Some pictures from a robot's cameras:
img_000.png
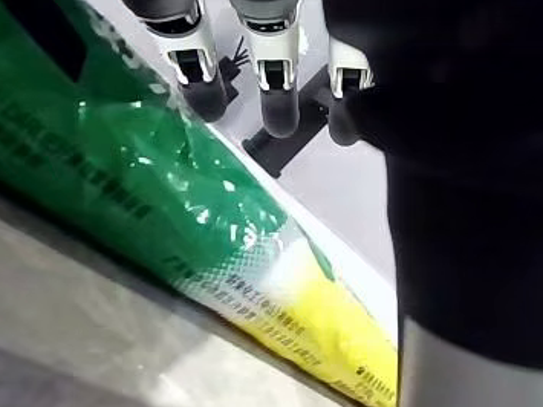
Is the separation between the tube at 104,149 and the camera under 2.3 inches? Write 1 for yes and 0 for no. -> 0
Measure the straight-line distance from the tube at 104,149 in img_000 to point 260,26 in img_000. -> Looks like 2.4 inches.
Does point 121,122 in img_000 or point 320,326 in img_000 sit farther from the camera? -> Point 320,326 in img_000 is further.
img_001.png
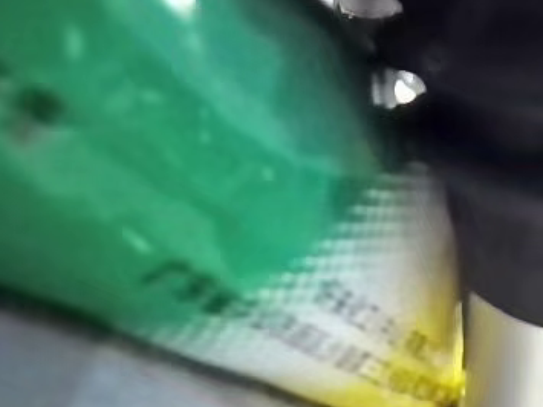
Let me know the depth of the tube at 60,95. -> The tube at 60,95 sits about 2.1 inches away.
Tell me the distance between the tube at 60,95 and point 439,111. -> I get 1.9 inches.
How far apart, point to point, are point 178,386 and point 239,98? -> They're about 1.7 inches apart.
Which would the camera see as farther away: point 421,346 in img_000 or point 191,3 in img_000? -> point 191,3 in img_000
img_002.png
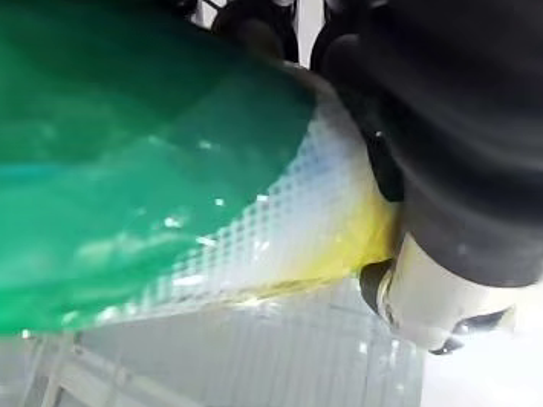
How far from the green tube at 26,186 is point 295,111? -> roughly 1.5 inches
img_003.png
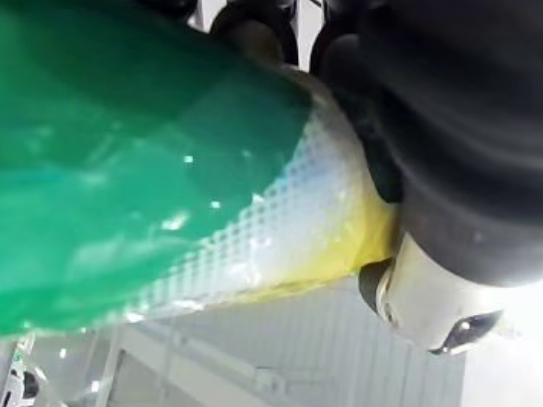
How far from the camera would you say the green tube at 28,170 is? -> Around 2.0 inches.
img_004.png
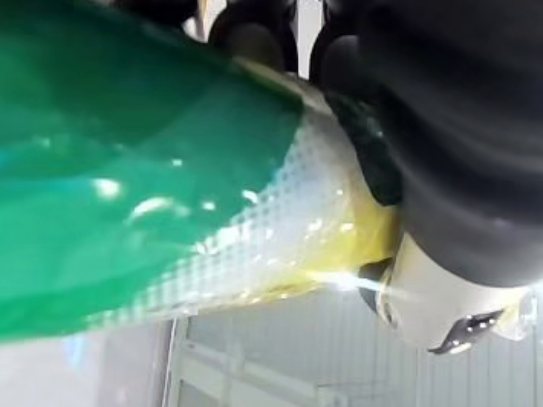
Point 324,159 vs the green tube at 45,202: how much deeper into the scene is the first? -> 0.9 inches.
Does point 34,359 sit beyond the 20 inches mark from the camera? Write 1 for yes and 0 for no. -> 0
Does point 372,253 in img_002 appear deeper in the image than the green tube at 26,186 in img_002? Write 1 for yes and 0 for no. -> 1
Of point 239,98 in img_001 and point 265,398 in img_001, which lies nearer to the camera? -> point 239,98 in img_001
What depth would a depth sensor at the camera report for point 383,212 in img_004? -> It's about 3.5 inches away.
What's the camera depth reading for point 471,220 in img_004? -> Close to 2.7 inches.
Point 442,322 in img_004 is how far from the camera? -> I'd estimate 4.0 inches.
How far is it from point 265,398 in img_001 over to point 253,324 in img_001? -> Estimated: 0.6 inches.
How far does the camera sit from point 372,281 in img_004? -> Approximately 3.9 inches.
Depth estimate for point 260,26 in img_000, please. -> Roughly 5.1 inches from the viewpoint.
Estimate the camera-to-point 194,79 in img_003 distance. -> 2.5 inches, roughly.
